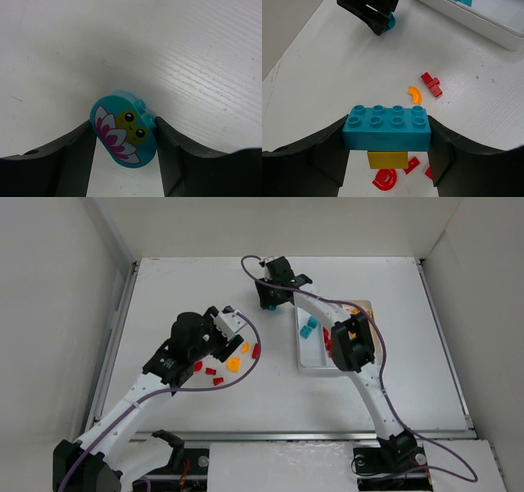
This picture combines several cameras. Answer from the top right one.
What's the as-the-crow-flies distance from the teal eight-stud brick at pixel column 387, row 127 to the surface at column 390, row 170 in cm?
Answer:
About 22.8cm
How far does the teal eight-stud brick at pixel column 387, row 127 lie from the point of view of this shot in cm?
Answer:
About 11.7cm
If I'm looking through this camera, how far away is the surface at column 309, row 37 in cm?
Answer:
About 47.2cm
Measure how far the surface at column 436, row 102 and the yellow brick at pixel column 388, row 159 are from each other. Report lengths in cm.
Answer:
About 21.3cm
